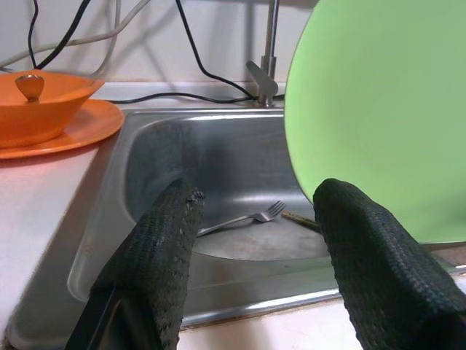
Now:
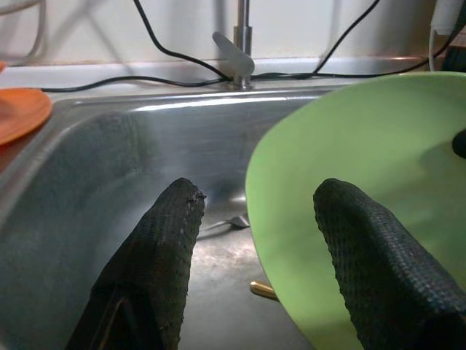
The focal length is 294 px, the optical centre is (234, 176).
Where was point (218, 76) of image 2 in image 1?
[244, 95]
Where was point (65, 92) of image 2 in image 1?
[123, 104]
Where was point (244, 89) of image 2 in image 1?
[267, 106]
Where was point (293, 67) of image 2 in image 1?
hidden
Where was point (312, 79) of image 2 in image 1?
hidden
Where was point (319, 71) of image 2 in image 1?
hidden
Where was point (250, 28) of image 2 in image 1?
[275, 57]
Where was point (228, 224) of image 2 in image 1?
[251, 219]
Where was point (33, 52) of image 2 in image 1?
[98, 71]
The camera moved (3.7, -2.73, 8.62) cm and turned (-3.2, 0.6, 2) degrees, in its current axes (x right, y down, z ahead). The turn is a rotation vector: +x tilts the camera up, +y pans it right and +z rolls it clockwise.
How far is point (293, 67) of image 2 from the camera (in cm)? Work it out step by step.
In image 1: hidden, so can't triangulate
Depth by eye ~ 53.4 cm
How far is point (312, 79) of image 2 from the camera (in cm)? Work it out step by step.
In image 1: hidden, so can't triangulate
Depth by eye ~ 53.3 cm
